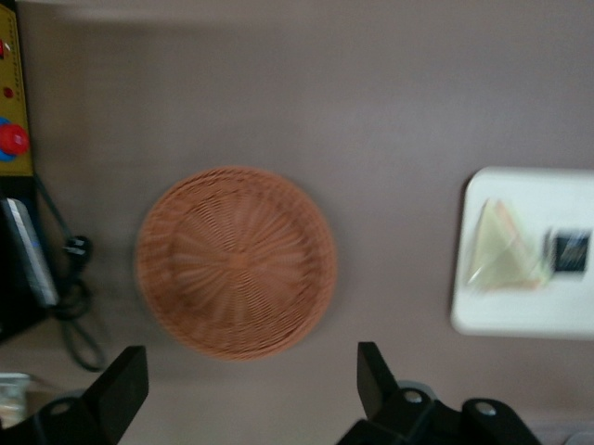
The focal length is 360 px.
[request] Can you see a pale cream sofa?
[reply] No
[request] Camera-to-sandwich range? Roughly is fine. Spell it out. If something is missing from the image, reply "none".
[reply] Twenty-three inches
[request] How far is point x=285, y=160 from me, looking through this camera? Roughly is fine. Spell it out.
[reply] Twenty-two inches
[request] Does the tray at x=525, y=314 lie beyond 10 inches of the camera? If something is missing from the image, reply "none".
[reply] Yes
